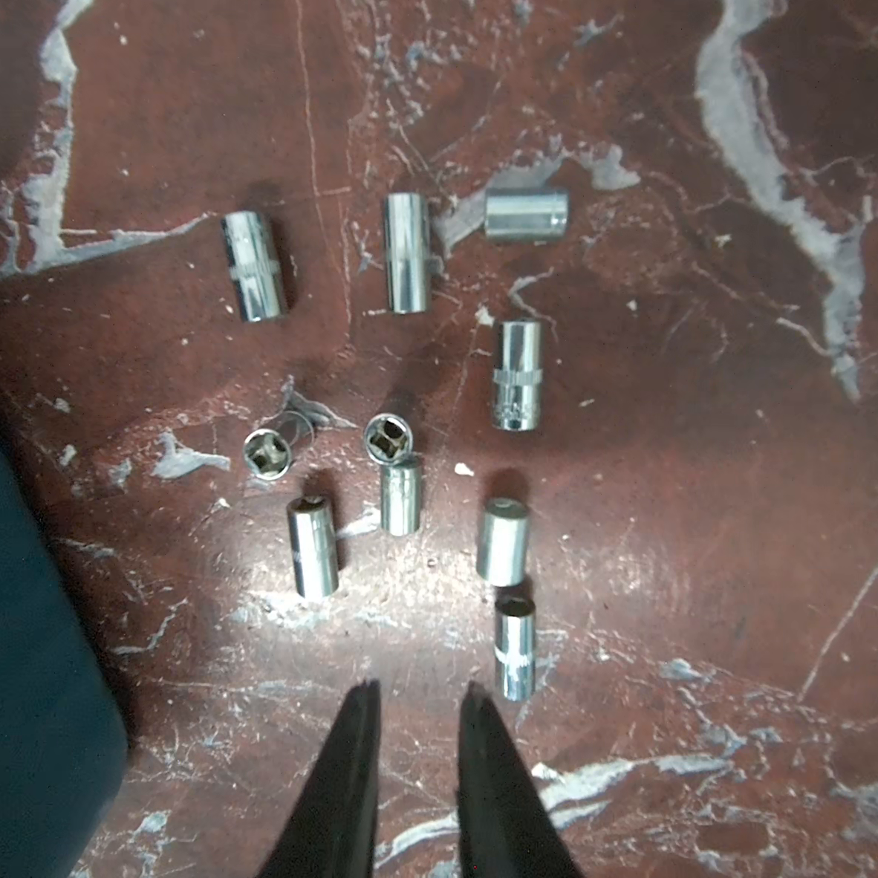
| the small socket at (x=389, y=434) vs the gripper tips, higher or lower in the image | higher |
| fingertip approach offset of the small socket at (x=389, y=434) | 5 centimeters |
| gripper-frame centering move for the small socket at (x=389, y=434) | 1 centimeter left / 3 centimeters up |
